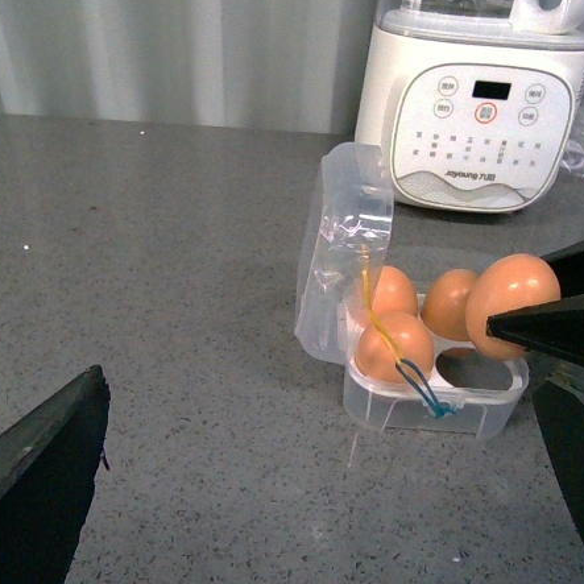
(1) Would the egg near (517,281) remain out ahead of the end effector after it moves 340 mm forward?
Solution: No.
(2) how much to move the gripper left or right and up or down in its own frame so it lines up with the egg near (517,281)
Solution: Right 109 mm; down 61 mm.
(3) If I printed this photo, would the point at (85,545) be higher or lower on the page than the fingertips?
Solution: Lower.
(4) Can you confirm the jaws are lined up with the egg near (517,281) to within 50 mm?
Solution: No.
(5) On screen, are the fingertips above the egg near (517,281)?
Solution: No.
